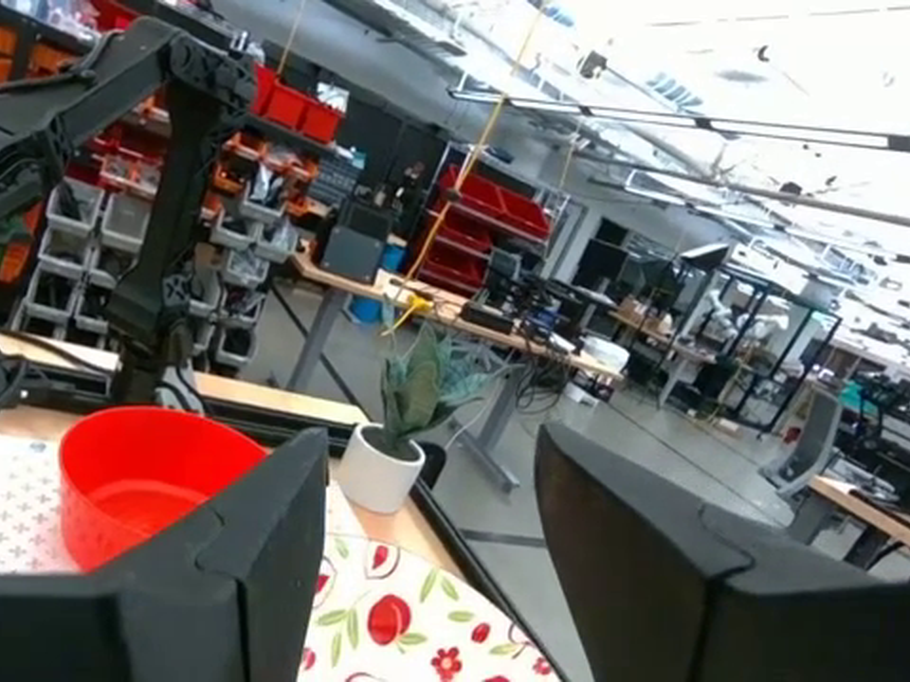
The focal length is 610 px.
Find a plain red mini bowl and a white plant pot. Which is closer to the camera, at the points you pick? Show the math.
Plain red mini bowl: pixel (156, 480), depth ≈ 35.9 cm
White plant pot: pixel (374, 476), depth ≈ 73.0 cm
Compare the depths: 35.9 < 73.0
Closer to the camera: plain red mini bowl
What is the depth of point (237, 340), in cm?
250.1
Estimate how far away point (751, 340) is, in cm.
533.0
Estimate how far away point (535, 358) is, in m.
3.00
